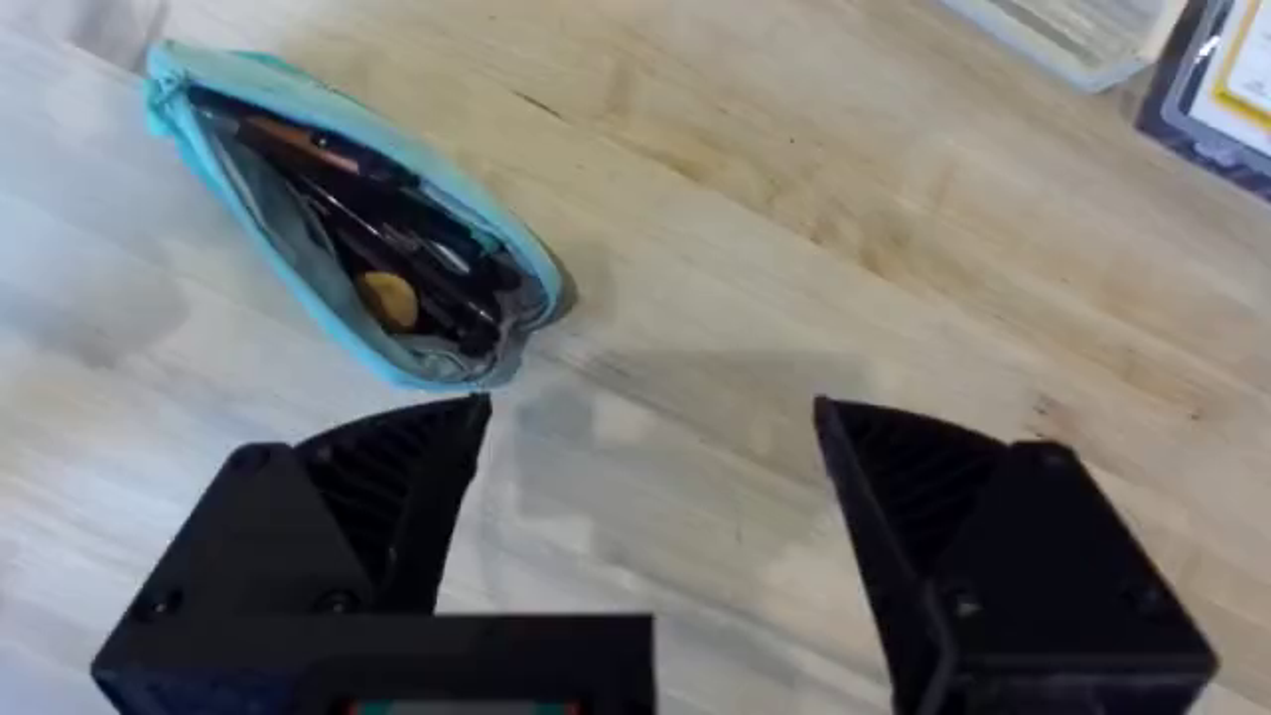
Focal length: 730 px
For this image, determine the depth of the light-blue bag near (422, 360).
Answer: The range from the camera to the light-blue bag near (422, 360) is 35.8 centimeters.
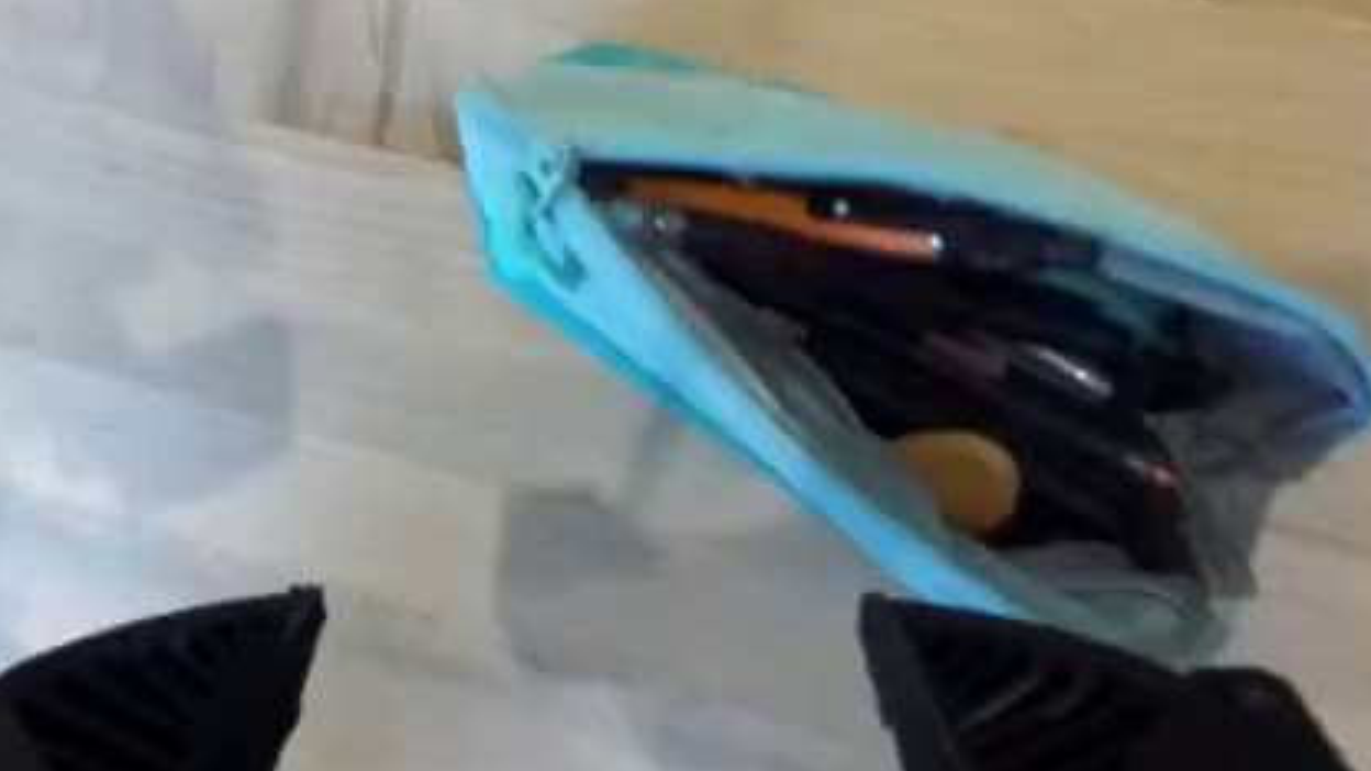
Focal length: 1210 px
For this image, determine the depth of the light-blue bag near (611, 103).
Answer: The range from the camera to the light-blue bag near (611, 103) is 28.4 centimeters.
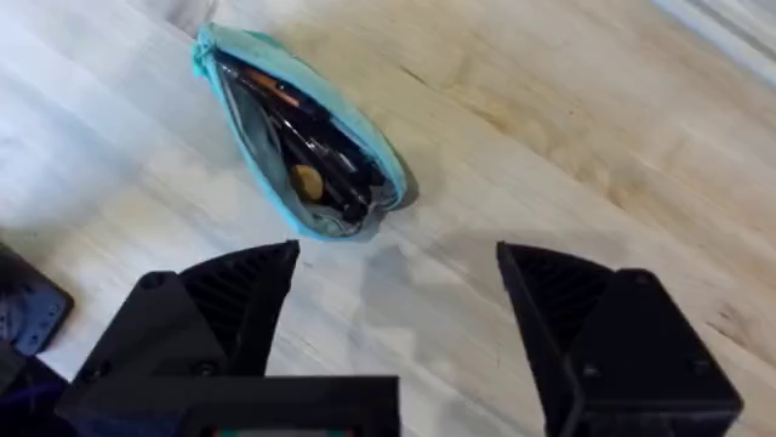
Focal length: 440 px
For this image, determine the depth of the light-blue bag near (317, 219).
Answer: The range from the camera to the light-blue bag near (317, 219) is 37.1 centimeters.
